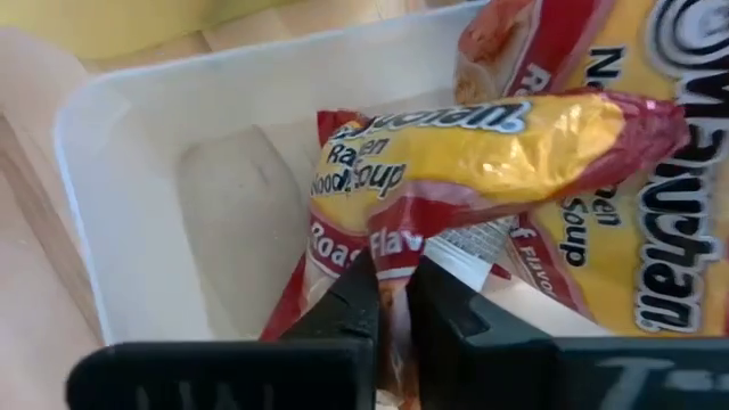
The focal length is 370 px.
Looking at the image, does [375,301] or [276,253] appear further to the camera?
[276,253]

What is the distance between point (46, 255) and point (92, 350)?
1.88 inches

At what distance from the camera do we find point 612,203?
98mm

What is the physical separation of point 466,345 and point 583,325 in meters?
0.178

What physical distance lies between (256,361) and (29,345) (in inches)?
7.66

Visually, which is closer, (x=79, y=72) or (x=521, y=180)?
(x=521, y=180)

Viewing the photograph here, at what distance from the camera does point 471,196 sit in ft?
0.254

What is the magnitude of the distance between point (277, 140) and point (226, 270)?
67 millimetres

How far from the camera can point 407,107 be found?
19.4 cm

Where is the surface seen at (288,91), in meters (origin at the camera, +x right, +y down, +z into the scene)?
(-0.037, -0.056, 0.185)

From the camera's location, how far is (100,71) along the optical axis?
0.572 ft

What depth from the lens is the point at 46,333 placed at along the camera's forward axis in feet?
0.540

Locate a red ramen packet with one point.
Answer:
(457,148)

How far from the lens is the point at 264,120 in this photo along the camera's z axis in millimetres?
183

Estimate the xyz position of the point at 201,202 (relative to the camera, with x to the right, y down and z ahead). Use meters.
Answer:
(-0.077, -0.001, 0.177)

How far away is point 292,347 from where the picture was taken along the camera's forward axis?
36mm

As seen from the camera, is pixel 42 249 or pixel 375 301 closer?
pixel 375 301

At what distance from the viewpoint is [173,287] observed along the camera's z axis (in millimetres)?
173
